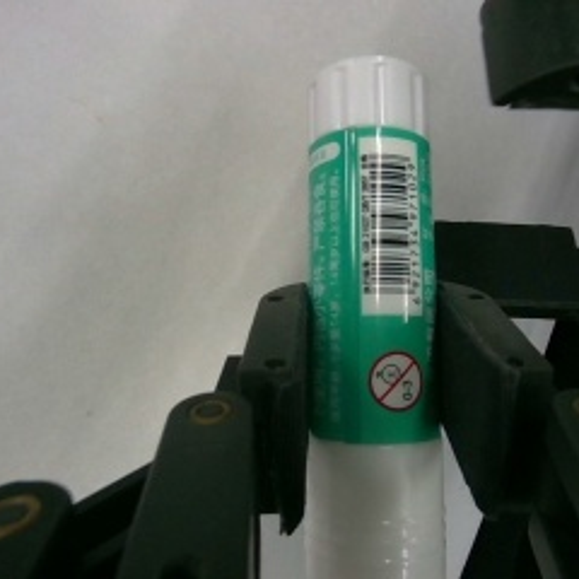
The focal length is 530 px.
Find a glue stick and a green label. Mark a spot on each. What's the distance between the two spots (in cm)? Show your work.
Glue stick: pixel (375, 522), depth ≈ 7.7 cm
Green label: pixel (372, 225), depth ≈ 8.3 cm
Difference in the image plane ≈ 4.4 cm
Depth difference = 8.3 − 7.7 = 0.6 cm
Total distance = √(difference in the image plane² + depth difference²) = √(4.4² + 0.6²) = 4.4 cm
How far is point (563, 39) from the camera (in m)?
0.064
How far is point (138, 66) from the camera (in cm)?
17.1
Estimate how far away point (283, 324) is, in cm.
7.9
